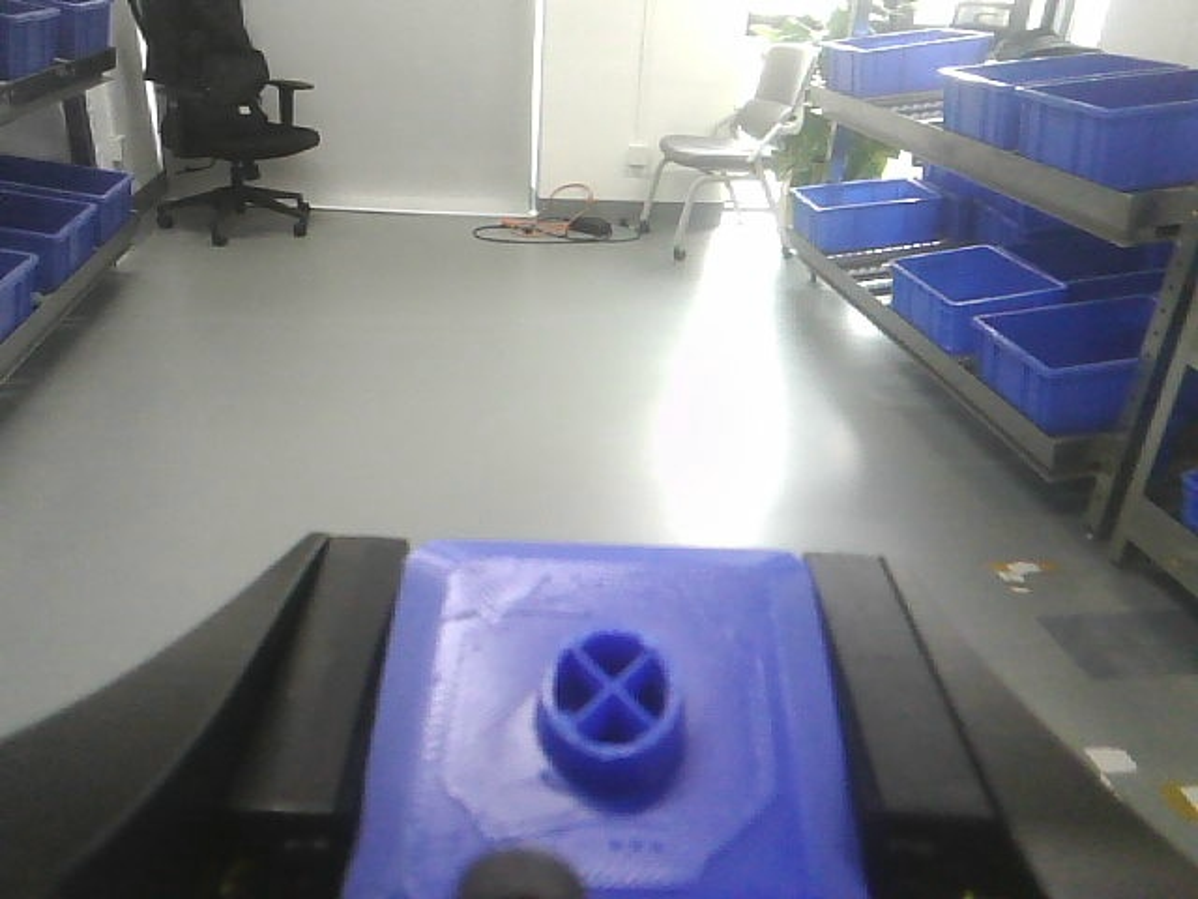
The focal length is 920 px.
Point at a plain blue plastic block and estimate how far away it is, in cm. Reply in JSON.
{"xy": [618, 710], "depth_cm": 8.1}
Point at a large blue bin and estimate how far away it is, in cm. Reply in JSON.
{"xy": [1120, 132], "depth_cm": 183.7}
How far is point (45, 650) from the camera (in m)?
1.559
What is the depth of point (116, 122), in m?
3.521
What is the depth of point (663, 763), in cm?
7.7
